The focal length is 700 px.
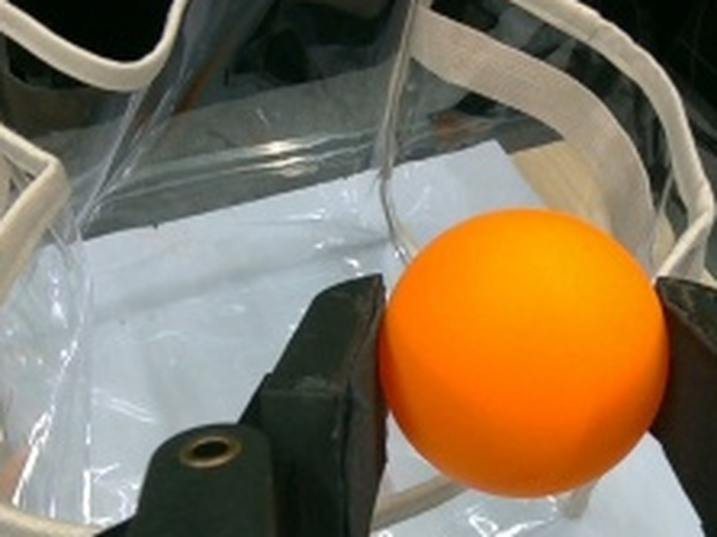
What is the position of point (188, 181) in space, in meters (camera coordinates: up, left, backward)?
(0.049, 0.094, -0.414)

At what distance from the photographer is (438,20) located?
30.5cm

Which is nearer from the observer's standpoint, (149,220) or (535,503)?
(535,503)

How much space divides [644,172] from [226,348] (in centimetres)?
24.3

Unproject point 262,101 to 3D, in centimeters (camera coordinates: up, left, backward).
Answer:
(8.3, 4.6, -36.2)

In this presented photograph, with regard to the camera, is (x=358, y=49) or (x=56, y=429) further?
(x=56, y=429)

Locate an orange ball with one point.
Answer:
(522, 352)

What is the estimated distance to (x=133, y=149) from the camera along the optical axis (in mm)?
328

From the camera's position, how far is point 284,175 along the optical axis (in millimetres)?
444

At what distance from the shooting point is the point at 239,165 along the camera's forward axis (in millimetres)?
415

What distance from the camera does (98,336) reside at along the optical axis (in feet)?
1.31

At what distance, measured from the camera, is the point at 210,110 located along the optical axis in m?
0.35

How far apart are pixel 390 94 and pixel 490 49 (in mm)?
63

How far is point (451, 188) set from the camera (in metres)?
0.48

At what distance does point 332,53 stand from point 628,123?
5.70 inches

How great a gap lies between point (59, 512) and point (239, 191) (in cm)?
20.1

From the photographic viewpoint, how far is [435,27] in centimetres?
30.7

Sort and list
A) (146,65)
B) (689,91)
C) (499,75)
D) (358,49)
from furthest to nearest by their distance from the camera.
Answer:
(689,91) → (358,49) → (499,75) → (146,65)
